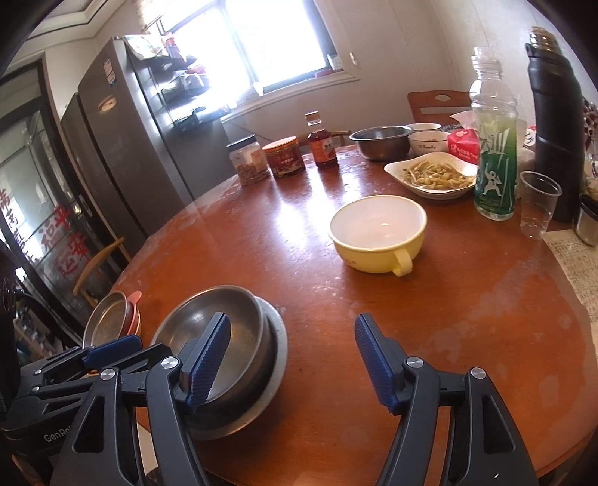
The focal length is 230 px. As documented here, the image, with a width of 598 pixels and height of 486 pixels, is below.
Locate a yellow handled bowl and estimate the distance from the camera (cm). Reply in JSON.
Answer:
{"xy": [378, 232], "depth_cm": 28.3}

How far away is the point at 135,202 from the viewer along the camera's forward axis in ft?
3.577

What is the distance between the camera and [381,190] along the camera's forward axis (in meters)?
0.388

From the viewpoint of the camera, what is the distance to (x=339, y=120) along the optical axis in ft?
3.988

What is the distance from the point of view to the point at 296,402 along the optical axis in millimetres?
162

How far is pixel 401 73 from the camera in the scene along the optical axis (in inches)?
36.03

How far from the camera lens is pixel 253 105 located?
1.244 meters

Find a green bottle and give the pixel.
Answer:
[493, 150]

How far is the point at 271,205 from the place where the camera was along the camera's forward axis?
0.483 metres

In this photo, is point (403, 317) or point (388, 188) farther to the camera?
point (388, 188)

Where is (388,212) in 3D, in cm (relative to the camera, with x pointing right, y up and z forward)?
(11.8, 5.4, 27.0)

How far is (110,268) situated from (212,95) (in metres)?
1.528

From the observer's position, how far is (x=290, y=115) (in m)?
1.256

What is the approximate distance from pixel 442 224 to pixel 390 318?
0.166 meters

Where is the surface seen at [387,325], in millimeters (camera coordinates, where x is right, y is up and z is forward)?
(84, -63, 192)

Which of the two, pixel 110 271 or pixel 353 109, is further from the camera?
pixel 110 271

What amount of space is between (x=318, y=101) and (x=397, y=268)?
133.9 centimetres

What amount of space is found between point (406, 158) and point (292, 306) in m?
0.459

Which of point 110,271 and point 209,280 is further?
point 110,271
